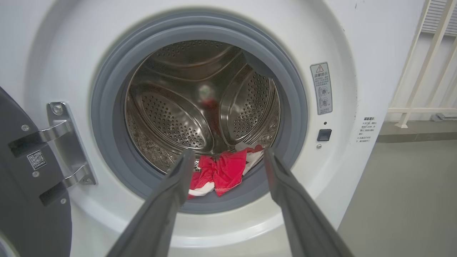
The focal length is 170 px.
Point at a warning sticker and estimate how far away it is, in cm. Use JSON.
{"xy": [321, 88], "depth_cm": 27.1}
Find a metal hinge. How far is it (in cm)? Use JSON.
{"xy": [64, 142], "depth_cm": 24.4}
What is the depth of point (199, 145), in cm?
69.9
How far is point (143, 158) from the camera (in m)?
0.372
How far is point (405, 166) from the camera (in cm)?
106.3
